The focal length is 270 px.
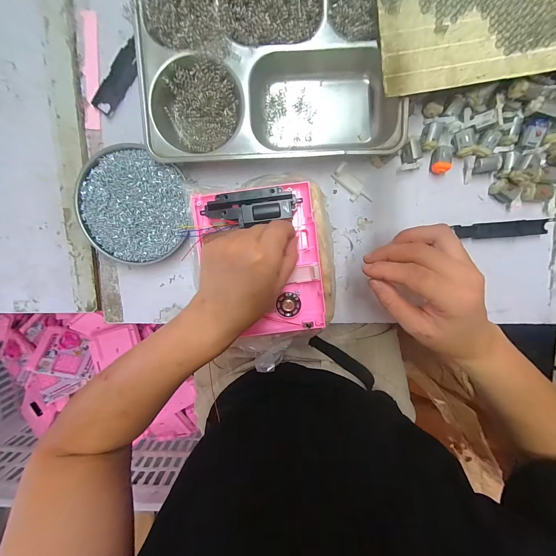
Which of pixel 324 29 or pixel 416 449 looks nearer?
pixel 324 29

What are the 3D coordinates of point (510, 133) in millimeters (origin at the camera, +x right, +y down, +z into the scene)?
(259, -161, 304)

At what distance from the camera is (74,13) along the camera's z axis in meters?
0.308

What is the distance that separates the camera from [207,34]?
28.0 cm

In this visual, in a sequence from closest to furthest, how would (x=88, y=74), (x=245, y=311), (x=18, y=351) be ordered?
(x=245, y=311)
(x=88, y=74)
(x=18, y=351)

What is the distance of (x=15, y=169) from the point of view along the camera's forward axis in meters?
0.326

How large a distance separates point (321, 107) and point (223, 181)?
0.144 meters

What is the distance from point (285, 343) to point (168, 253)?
0.590 ft

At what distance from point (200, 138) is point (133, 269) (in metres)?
0.184

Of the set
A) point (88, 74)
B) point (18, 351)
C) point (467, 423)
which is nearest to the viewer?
point (88, 74)

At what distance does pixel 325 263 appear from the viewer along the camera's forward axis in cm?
30.5

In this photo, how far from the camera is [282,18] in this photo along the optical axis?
0.282 metres

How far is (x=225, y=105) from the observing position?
0.301 metres

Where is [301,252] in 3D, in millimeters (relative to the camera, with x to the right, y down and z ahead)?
(27, -29, 310)

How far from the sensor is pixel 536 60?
267mm

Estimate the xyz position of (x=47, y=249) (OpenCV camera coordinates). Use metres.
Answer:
(-0.290, -0.036, 0.343)

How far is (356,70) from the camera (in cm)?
30.6

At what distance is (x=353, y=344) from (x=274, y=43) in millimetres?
387

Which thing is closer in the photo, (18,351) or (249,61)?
(249,61)

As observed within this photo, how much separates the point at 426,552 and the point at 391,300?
1.073ft

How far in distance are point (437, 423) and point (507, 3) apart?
0.648m

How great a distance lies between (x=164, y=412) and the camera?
0.806 m

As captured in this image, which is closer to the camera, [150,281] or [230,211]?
[230,211]
